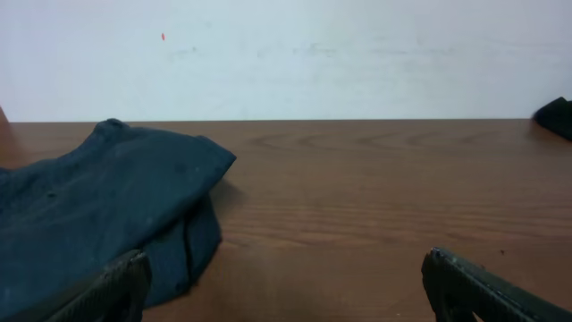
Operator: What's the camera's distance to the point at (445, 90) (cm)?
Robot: approximately 59.8 cm
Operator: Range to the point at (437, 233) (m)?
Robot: approximately 0.338 m
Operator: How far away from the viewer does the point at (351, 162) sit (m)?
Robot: approximately 0.476 m
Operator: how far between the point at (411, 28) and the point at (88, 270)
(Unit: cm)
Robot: approximately 59.6 cm
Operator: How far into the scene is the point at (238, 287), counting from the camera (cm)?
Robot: approximately 27.5 cm
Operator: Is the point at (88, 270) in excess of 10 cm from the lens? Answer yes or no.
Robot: yes
